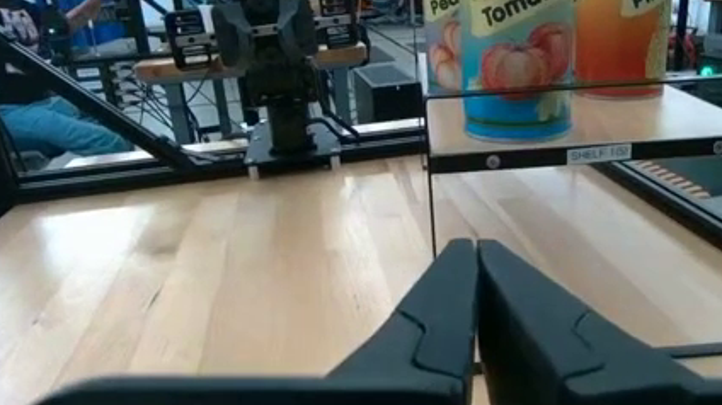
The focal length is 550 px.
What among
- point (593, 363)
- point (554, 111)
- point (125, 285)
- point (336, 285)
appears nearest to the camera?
point (593, 363)

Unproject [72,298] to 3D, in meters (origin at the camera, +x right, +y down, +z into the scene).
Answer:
(-0.243, 0.081, 0.503)

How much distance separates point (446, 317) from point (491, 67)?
25.3cm

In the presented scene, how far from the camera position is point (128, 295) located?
1.634 ft

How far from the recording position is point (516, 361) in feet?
0.252

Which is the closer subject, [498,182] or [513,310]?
[513,310]

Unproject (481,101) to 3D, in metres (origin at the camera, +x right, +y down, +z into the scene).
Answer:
(0.069, -0.058, 0.310)

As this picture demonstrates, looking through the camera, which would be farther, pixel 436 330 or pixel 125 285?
pixel 125 285

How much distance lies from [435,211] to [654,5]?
301mm

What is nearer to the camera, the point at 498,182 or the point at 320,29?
the point at 320,29

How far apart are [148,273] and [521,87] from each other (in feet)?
1.275

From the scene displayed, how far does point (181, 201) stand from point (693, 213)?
56.8 centimetres

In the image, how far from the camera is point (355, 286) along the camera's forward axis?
18.43 inches

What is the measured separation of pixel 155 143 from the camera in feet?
2.402

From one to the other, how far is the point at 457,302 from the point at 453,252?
0.021 metres

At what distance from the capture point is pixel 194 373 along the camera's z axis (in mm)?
389

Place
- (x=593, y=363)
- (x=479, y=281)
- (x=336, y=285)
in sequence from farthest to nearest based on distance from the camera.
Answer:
(x=336, y=285) > (x=479, y=281) > (x=593, y=363)

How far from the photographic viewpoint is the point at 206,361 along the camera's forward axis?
0.399m

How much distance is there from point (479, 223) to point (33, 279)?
42.1 centimetres

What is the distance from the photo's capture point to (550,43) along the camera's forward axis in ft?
0.966

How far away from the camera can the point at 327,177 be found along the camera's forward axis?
0.721 meters

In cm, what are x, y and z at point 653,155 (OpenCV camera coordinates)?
(16.4, -2.6, 29.3)

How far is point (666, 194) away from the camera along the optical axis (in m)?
0.536
